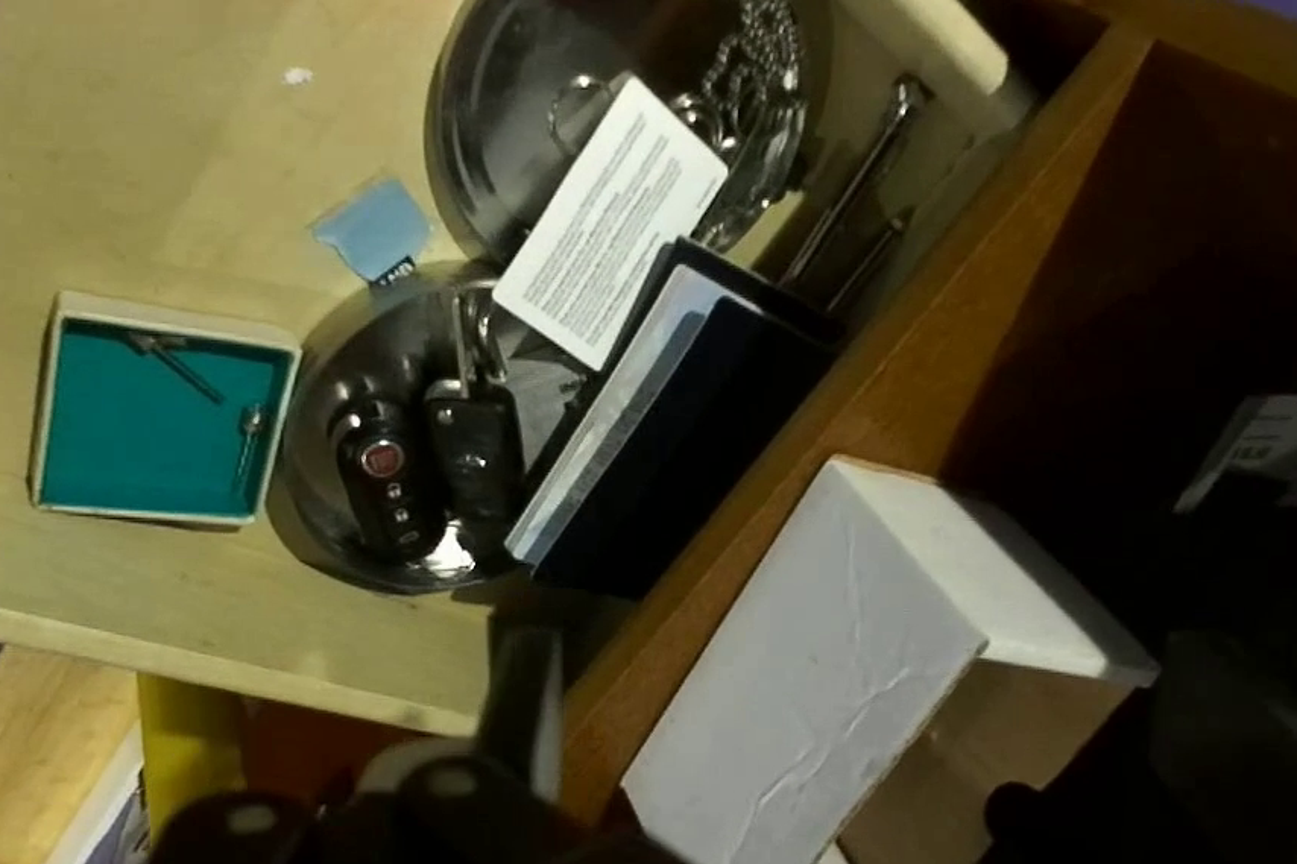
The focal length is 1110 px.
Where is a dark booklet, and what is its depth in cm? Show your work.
Location: (675, 419)
Opposite edges: (594, 592), (760, 281)
Size in the image = sqrt((760 - 594)**2 + (592 - 281)**2) = 353 px
Physical size ~ 13.1 cm
Distance = focal length * physical size / size in the image = 1110 * 13.1 / 353 = 41.2 cm
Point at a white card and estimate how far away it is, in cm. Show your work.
Location: (612, 222)
Opposite edges: (539, 331), (680, 118)
Size in the image = sqrt((680 - 539)**2 + (331 - 118)**2) = 255 px
Physical size ~ 8.5 cm
Distance = focal length * physical size / size in the image = 1110 * 8.5 / 255 = 37.0 cm
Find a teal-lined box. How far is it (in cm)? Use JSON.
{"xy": [151, 410], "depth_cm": 36.5}
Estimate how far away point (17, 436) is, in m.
0.36
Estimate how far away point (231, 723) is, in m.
0.70
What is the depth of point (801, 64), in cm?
38.3
